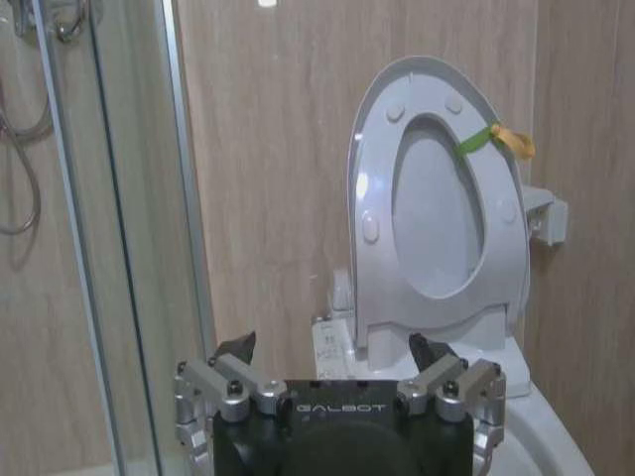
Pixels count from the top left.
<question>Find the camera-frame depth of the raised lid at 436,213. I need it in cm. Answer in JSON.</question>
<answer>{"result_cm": 74.9}</answer>
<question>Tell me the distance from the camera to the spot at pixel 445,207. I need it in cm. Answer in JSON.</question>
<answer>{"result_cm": 74.8}</answer>
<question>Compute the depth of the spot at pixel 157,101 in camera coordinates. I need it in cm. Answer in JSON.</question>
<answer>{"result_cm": 89.5}</answer>
